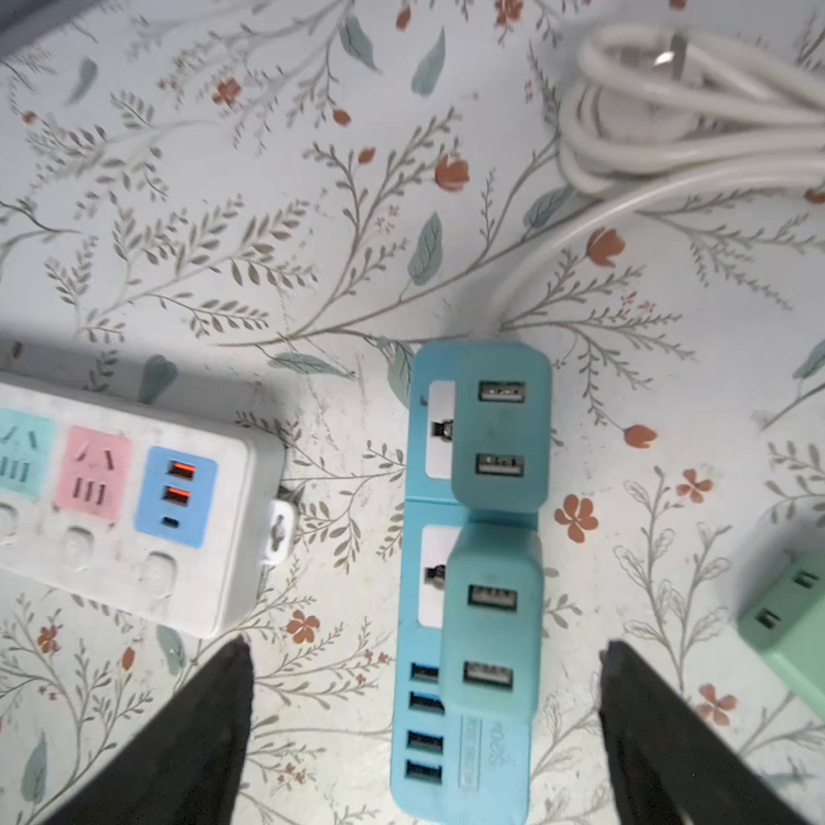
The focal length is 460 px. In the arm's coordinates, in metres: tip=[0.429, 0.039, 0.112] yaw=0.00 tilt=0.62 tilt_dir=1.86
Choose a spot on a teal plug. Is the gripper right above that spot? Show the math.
Teal plug: at (493, 627)
Spot straight below the gripper: (442, 621)
Offset right in the image ≈ 0.014 m
Offset up in the image ≈ -0.001 m
Image right, in the arm's axes = (cos(yaw), sin(yaw)) = (cos(0.00), sin(0.00)) = (1.000, 0.000)
Image up, in the arm's axes = (-sin(yaw), cos(yaw)) = (0.000, 1.000)
Move = offset right · image right + offset up · image up = 0.014 · (1.000, 0.000) + (-0.001) · (0.000, 1.000) = (0.014, -0.001) m
New position = tip + move = (0.429, 0.039) + (0.014, -0.001) = (0.443, 0.038) m
Distance to move = √(0.014² + (-0.001)²) = 0.014 m
Lined up (within 0.02 m)? 0.014 < 0.02, so yes
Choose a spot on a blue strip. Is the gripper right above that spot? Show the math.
Blue strip: at (428, 751)
Spot straight below the gripper: (442, 621)
Offset right in the image ≈ -0.013 m
Offset up in the image ≈ -0.056 m
Image right, in the arm's axes = (cos(yaw), sin(yaw)) = (cos(0.00), sin(0.00)) = (1.000, 0.000)
Image up, in the arm's axes = (-sin(yaw), cos(yaw)) = (0.000, 1.000)
Move = offset right · image right + offset up · image up = -0.013 · (1.000, 0.000) + (-0.056) · (0.000, 1.000) = (-0.013, -0.056) m
New position = tip + move = (0.429, 0.039) + (-0.013, -0.056) = (0.416, -0.017) m
Distance to move = √((-0.013)² + (-0.056)²) = 0.057 m
Lined up (within 0.02 m)? 0.057 ≥ 0.02, so no
